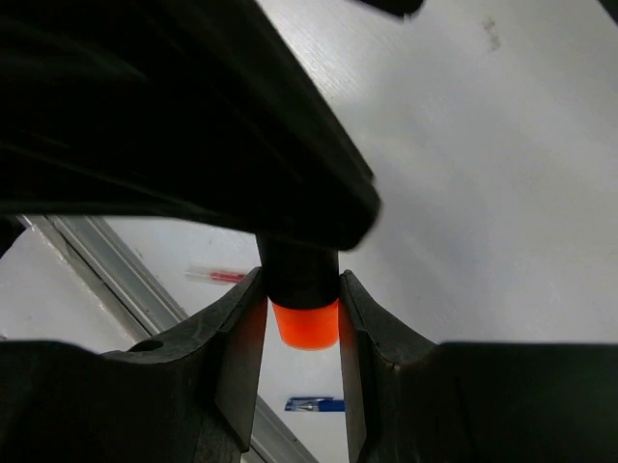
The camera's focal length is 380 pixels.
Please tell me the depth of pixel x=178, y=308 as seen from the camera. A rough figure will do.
16 in
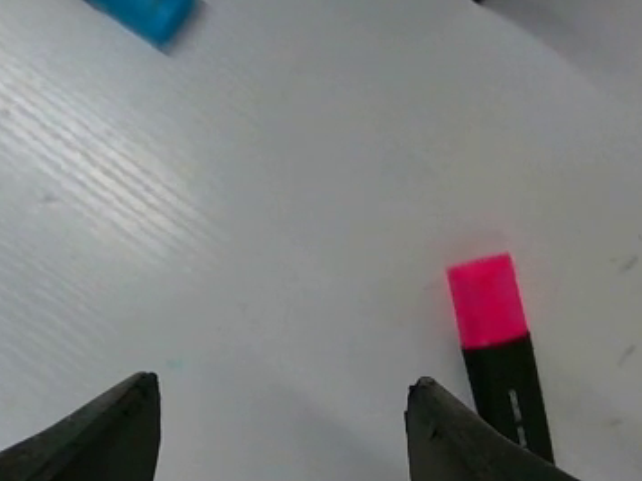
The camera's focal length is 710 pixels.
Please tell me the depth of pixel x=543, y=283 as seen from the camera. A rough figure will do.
11 in
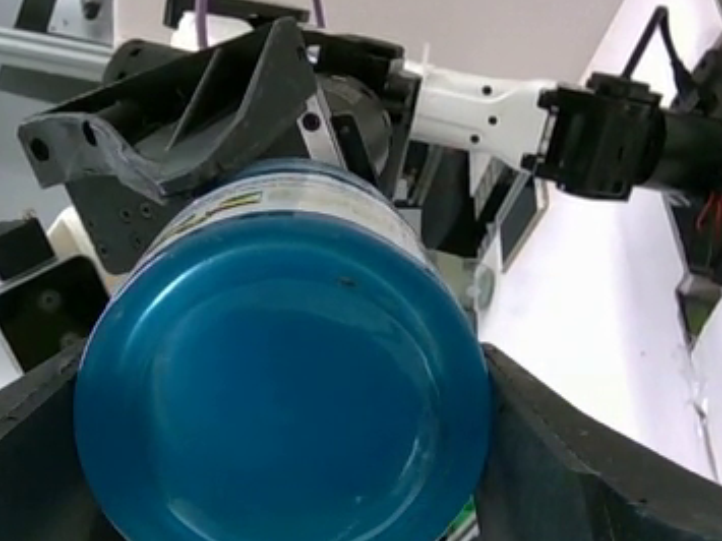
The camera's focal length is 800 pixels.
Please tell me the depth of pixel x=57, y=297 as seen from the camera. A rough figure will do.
12 in
